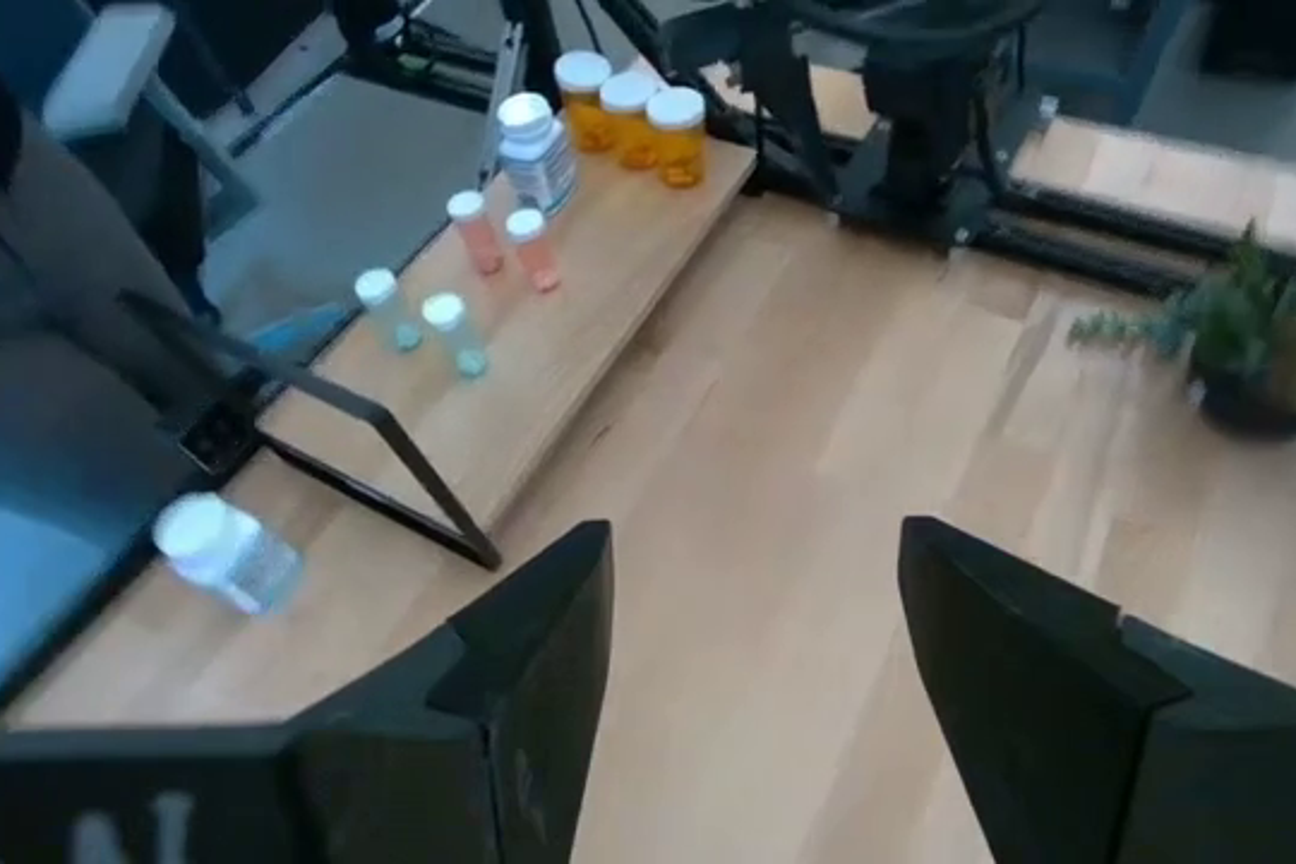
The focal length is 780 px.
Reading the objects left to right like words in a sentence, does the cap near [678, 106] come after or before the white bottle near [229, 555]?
after

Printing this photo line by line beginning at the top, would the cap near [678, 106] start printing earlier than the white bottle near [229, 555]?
yes

